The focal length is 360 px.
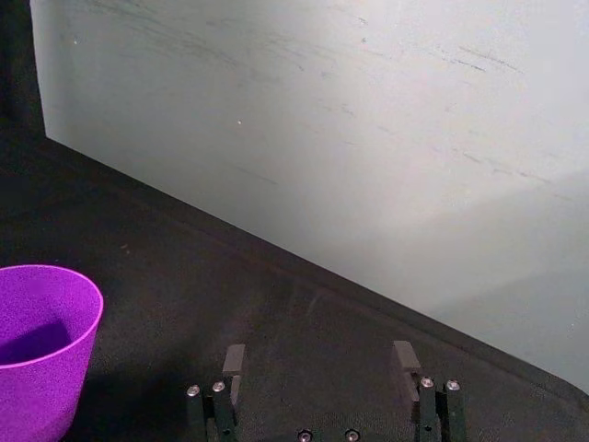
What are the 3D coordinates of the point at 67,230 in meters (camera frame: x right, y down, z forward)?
(-0.218, 0.009, 0.346)

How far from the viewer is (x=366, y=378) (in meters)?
0.308

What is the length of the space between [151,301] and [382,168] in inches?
18.98

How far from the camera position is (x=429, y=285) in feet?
2.350

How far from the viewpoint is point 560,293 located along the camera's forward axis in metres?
0.642

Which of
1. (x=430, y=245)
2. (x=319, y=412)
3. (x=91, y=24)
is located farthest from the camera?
(x=91, y=24)

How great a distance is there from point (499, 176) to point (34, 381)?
66.0 cm

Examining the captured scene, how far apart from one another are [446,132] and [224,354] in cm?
51.4

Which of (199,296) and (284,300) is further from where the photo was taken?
(284,300)

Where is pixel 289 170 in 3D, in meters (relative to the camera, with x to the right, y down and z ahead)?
(-0.009, -0.101, 0.721)

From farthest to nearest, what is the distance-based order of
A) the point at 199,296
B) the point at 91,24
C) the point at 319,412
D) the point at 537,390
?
the point at 91,24, the point at 537,390, the point at 199,296, the point at 319,412

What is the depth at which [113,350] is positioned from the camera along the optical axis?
0.854ft

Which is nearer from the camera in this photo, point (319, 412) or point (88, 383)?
point (88, 383)

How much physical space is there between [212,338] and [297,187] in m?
0.468

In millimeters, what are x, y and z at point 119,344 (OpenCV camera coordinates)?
(-129, 91, 265)

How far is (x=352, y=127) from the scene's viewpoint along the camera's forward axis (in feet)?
2.138

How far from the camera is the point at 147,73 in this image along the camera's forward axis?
2.434 feet

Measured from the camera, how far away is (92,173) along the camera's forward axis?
1.467 feet

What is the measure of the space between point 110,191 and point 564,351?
0.820m

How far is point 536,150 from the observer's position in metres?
0.575

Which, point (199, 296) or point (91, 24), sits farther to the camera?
point (91, 24)

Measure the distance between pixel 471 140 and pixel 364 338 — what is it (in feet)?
1.375

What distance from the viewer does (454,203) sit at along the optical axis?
0.645m
